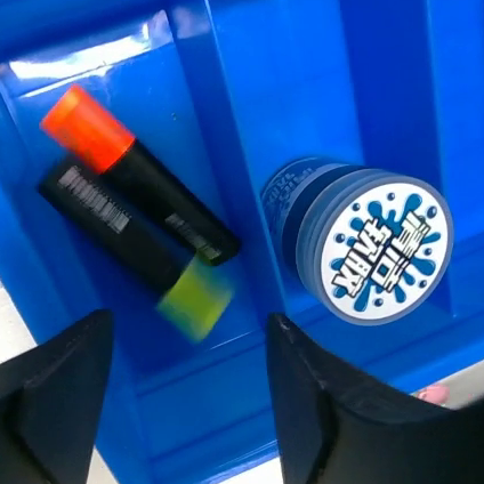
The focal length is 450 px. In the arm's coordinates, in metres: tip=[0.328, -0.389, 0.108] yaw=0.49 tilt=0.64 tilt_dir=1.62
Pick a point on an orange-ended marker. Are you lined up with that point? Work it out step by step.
Orange-ended marker: at (121, 163)
Spot straight below the gripper: (152, 265)
Error right in the image ~ -0.011 m
Error up in the image ~ 0.045 m
Image right, in the arm's axes = (cos(yaw), sin(yaw)) = (cos(0.49), sin(0.49)) = (0.882, 0.471)
Image up, in the arm's axes = (-sin(yaw), cos(yaw)) = (-0.471, 0.882)
Move = error right * image right + error up * image up = -0.011 * (0.882, 0.471) + 0.045 * (-0.471, 0.882) = (-0.031, 0.035) m
New position = tip + move = (0.328, -0.389) + (-0.031, 0.035) = (0.297, -0.354) m
Distance to move = sqrt((-0.031)**2 + 0.035**2) = 0.047 m
Lined up (within 0.02 m)? 0.047 >= 0.02, so no
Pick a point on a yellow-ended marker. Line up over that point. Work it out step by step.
Yellow-ended marker: at (187, 296)
Spot straight below the gripper: (152, 265)
Error right in the image ~ 0.016 m
Error up in the image ~ -0.017 m
Image right, in the arm's axes = (cos(yaw), sin(yaw)) = (cos(0.49), sin(0.49)) = (0.882, 0.471)
Image up, in the arm's axes = (-sin(yaw), cos(yaw)) = (-0.471, 0.882)
Move = error right * image right + error up * image up = 0.016 * (0.882, 0.471) + (-0.017) * (-0.471, 0.882) = (0.022, -0.007) m
New position = tip + move = (0.328, -0.389) + (0.022, -0.007) = (0.350, -0.396) m
Distance to move = sqrt(0.022**2 + (-0.007)**2) = 0.023 m
Lined up before the move (within 0.02 m)? 0.023 >= 0.02, so no
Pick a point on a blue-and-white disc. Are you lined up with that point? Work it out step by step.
Blue-and-white disc: at (384, 249)
Spot straight below the gripper: (152, 265)
Error right in the image ~ 0.086 m
Error up in the image ~ 0.014 m
Image right, in the arm's axes = (cos(yaw), sin(yaw)) = (cos(0.49), sin(0.49)) = (0.882, 0.471)
Image up, in the arm's axes = (-sin(yaw), cos(yaw)) = (-0.471, 0.882)
Move = error right * image right + error up * image up = 0.086 * (0.882, 0.471) + 0.014 * (-0.471, 0.882) = (0.069, 0.053) m
New position = tip + move = (0.328, -0.389) + (0.069, 0.053) = (0.397, -0.336) m
Distance to move = sqrt(0.069**2 + 0.053**2) = 0.087 m
Lined up (within 0.02 m)? 0.087 >= 0.02, so no
